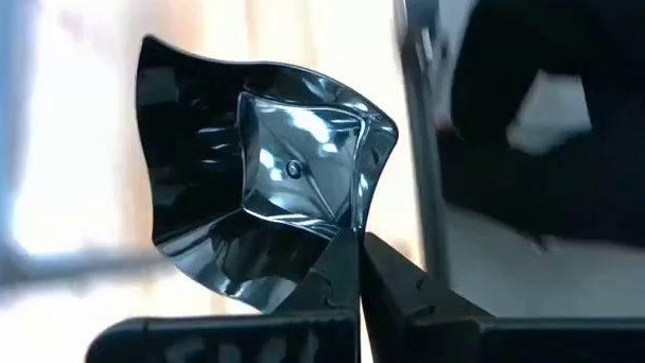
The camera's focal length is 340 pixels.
Q1. How far apart, point to point, are the spot at <3, 141> and the glossy dark mini shaped plate at <266, 167>? Report lengths in centimetres. Answer in JSON.
A1. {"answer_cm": 37.6}

Q2. If you measured from the camera, would the spot at <404, 119> or the glossy dark mini shaped plate at <266, 167> be closer? Answer in JSON.
A2. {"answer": "glossy dark mini shaped plate at <266, 167>"}

Q3. Compute the depth of the spot at <3, 141> in camera coordinates. Report lengths in centimetres. Answer in JSON.
A3. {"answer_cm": 35.7}

Q4. Give me the depth of the spot at <39, 307>. Report lengths in centimetres. Answer in JSON.
A4. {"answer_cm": 33.1}

Q5. Depth order question: does the spot at <246, 20> come after the spot at <162, 197> going away from the camera? Answer in JSON.
A5. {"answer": true}

Q6. How far back from the lens is the spot at <17, 13>? Report lengths in centimetres. Answer in JSON.
A6. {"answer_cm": 37.8}

